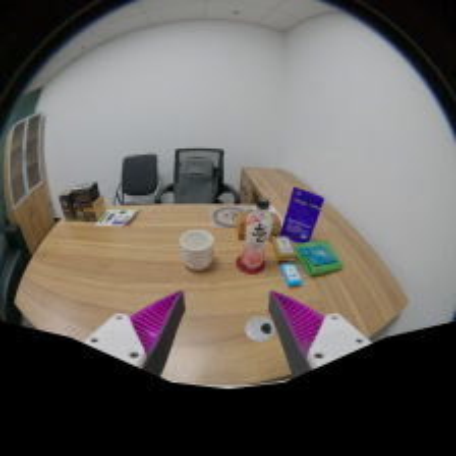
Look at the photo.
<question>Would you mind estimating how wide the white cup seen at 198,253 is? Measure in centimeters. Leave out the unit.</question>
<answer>7.9</answer>
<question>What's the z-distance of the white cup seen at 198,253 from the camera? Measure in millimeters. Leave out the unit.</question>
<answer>445</answer>
